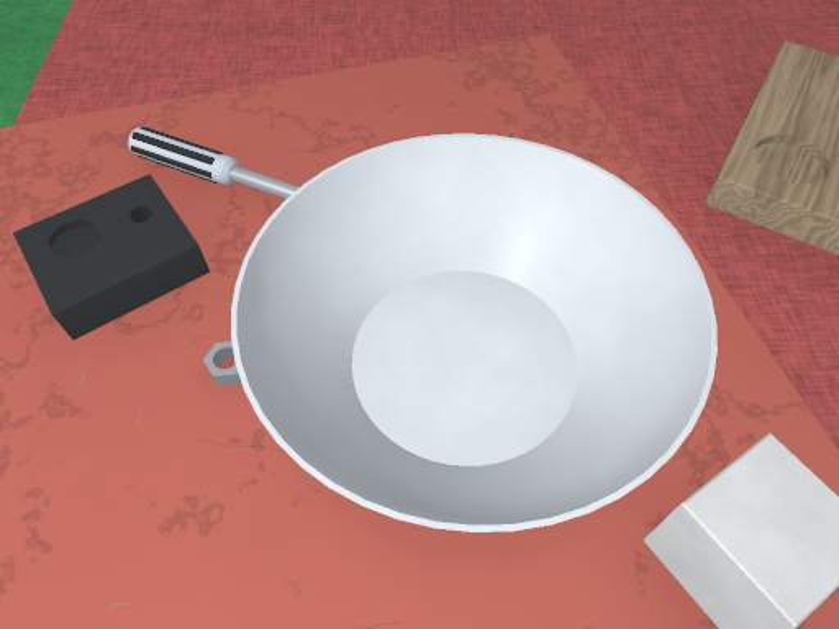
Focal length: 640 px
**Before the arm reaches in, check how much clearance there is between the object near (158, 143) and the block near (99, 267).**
2.2cm

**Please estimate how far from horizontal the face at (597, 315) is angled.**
47 deg

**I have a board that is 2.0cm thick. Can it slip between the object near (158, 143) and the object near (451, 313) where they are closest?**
yes

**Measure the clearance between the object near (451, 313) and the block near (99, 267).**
6.4cm

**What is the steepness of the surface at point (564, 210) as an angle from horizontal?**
54 deg

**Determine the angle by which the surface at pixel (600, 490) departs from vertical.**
29 deg

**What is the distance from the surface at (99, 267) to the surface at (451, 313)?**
18.2cm

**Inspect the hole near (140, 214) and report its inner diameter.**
1.3cm

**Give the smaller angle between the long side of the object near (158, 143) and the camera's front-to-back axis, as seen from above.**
65 deg

